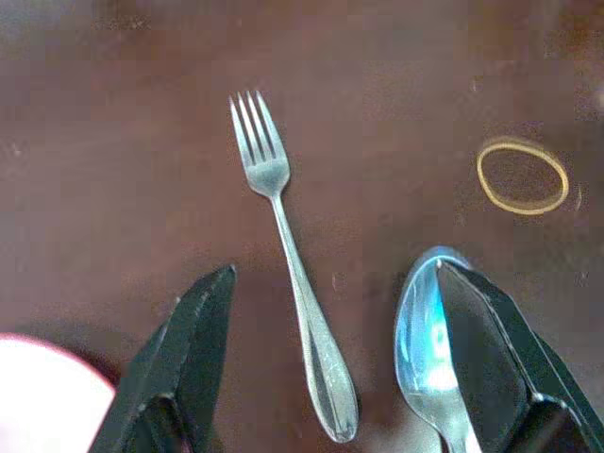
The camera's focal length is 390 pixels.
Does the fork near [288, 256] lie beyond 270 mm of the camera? nope
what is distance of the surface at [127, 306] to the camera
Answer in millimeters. roughly 182 mm
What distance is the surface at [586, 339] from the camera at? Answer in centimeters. roughly 15.9 cm
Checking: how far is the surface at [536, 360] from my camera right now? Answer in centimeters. roughly 6.9 cm
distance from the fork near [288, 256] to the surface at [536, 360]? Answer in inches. roughly 4.9 in
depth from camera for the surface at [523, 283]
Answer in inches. roughly 6.6 in
